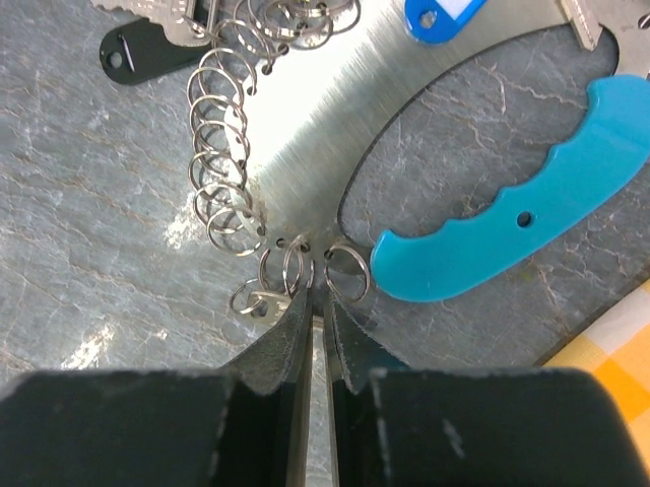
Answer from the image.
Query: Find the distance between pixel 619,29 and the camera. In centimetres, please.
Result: Around 13.4 centimetres
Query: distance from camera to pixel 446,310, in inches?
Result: Around 6.2 inches
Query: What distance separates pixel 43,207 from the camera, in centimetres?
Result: Around 17.0 centimetres
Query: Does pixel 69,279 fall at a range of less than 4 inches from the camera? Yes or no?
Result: No
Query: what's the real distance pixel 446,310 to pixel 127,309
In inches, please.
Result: Around 5.4 inches
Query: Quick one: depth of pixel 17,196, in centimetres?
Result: Around 17.1 centimetres
